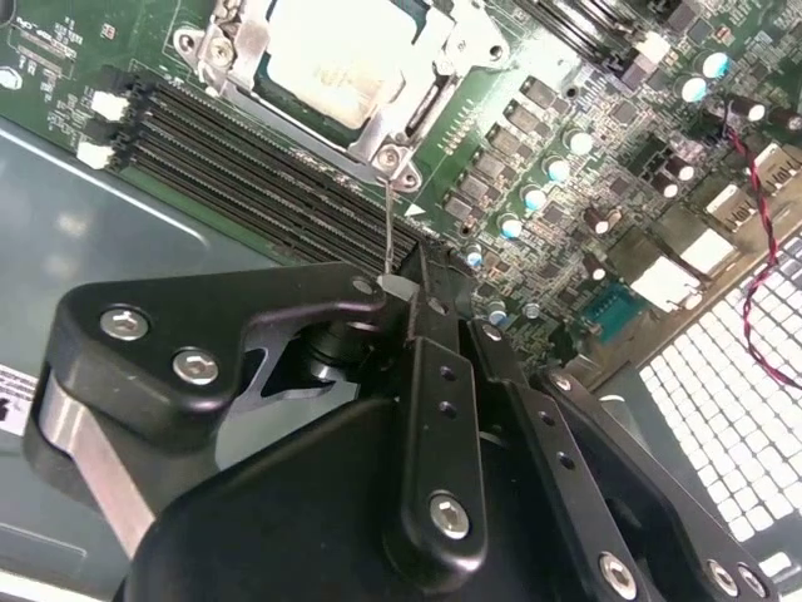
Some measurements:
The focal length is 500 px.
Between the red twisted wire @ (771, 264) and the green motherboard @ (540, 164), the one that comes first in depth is the red twisted wire.
